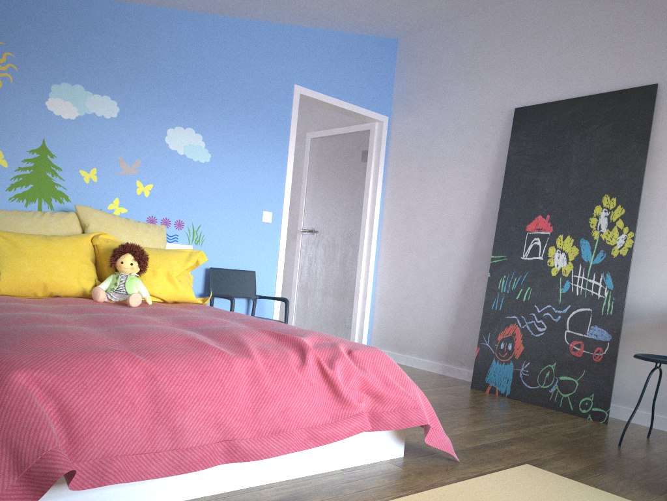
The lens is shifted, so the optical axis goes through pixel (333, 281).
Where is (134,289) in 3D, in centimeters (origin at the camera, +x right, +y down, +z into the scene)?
(-101, 4, 292)

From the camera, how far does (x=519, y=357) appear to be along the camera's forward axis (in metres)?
3.80

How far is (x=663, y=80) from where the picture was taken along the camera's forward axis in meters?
3.42

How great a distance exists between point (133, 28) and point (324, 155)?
2.31m

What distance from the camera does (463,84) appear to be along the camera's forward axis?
14.9 ft

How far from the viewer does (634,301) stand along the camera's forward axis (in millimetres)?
3466

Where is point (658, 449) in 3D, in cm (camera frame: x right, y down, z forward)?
(162, 83, 288)

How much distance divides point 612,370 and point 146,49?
3.48 metres

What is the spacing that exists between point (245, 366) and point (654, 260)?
2.68 meters

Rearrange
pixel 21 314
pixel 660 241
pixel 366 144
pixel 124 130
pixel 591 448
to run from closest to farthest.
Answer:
1. pixel 21 314
2. pixel 591 448
3. pixel 660 241
4. pixel 124 130
5. pixel 366 144

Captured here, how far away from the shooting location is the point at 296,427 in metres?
1.90

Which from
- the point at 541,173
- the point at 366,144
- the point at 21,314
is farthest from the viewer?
the point at 366,144

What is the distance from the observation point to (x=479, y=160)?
438 centimetres

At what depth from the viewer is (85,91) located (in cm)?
348

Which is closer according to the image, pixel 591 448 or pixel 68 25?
pixel 591 448

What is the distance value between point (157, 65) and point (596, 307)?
3.15 m

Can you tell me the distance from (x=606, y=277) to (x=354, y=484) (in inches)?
88.8

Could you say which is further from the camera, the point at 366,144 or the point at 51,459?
the point at 366,144

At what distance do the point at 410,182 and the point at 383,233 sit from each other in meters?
0.51

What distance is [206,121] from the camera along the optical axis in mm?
4002

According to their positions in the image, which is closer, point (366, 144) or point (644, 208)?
point (644, 208)

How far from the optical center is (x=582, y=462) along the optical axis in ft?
8.30

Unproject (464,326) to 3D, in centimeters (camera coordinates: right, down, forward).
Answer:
(100, 34, 440)
